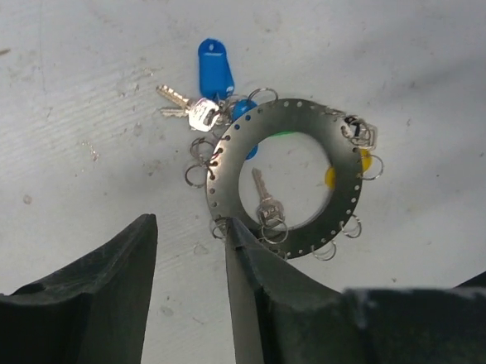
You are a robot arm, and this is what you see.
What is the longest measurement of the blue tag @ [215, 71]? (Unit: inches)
approximately 1.9 inches
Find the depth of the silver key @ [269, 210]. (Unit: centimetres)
approximately 31.0 centimetres
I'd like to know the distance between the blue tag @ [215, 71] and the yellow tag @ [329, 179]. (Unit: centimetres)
approximately 13.8 centimetres
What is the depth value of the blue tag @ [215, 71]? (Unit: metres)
approximately 0.283 metres
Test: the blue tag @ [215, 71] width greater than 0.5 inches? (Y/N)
Y
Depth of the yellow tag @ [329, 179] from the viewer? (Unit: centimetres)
approximately 31.9 centimetres
